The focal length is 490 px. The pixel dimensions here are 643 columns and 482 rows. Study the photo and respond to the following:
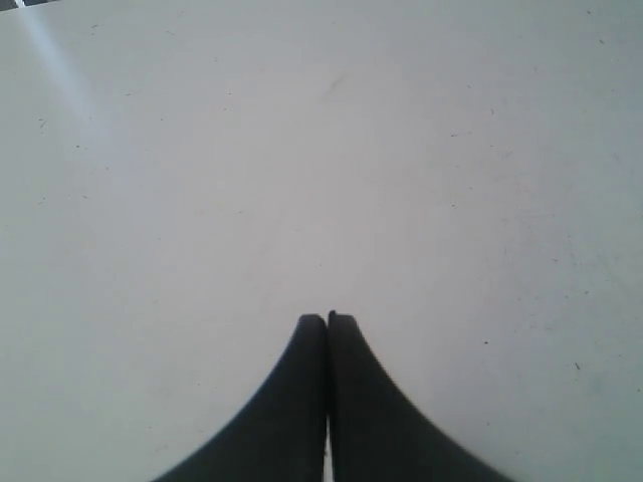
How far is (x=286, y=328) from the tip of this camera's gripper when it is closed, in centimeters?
14.7

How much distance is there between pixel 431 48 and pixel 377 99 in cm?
9.2

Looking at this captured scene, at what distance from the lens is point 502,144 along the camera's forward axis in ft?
1.135

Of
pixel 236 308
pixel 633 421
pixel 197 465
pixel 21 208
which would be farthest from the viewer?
pixel 21 208

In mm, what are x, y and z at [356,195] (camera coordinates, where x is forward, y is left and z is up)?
(328, -24, 16)

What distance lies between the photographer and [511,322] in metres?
0.248

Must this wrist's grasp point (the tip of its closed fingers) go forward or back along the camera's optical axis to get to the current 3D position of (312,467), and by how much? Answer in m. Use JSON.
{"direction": "back", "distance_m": 0.058}

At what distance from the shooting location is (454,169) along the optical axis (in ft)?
1.095

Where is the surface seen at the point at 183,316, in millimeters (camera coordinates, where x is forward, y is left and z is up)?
(277, 76, -55)

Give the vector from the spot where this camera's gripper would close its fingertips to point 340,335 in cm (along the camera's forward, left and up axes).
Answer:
(-1.6, -0.3, 0.7)

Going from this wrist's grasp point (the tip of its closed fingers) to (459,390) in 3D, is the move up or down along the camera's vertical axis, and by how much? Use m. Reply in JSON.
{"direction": "down", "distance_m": 0.047}

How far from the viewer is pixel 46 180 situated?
385 millimetres

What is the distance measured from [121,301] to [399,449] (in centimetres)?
25.8

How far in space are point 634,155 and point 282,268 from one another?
0.236 meters

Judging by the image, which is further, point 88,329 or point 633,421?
point 88,329

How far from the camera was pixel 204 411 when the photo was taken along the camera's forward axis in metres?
0.237

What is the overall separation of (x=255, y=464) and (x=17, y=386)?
0.835 ft

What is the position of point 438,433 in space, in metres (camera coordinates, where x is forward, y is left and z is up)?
(0.070, -0.017, -0.030)

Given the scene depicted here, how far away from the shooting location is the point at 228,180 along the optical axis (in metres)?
0.357

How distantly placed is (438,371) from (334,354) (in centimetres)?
15.8

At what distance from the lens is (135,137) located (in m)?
0.414

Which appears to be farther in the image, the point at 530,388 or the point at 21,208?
the point at 21,208

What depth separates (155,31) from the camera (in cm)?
56.1

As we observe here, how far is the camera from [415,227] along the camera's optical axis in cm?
30.1

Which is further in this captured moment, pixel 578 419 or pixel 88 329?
pixel 88 329

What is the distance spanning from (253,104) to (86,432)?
0.280 metres

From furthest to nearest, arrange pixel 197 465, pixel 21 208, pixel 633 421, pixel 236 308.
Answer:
1. pixel 21 208
2. pixel 236 308
3. pixel 633 421
4. pixel 197 465
